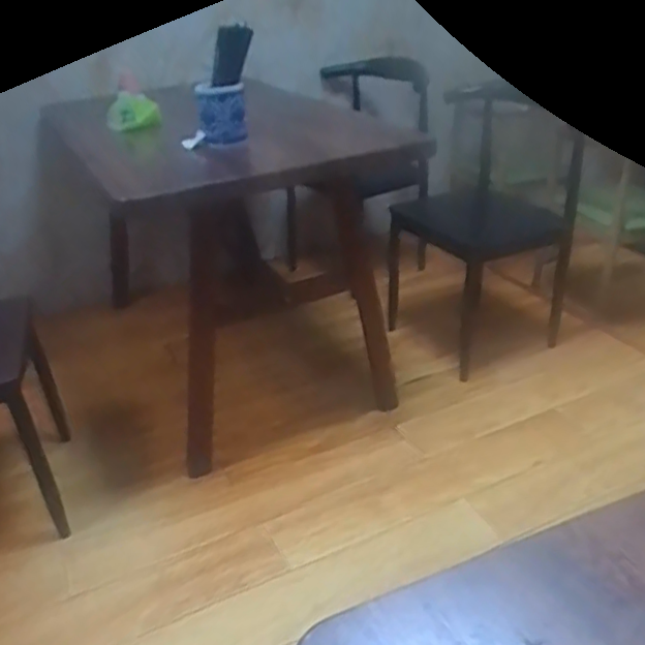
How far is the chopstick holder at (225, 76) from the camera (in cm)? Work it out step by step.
Edge pixels: (226, 25), (219, 144)
Actual span ≈ 26.3 cm
Apparent span = √((226 − 219)² + (144 − 25)²) = 119 px
Focal length ≈ 650 px
Depth = focal length × actual span ÷ apparent span = 650 × 26.3 ÷ 119 = 143.7 cm
